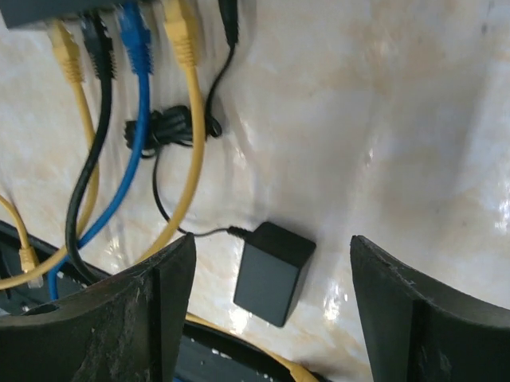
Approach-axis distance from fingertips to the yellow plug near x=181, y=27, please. about 82 mm
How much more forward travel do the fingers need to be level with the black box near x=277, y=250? about 15 mm
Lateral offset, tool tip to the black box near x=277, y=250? 2 mm to the right
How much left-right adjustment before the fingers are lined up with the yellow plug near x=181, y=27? 43 mm to the left
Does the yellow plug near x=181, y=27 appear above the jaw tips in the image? yes
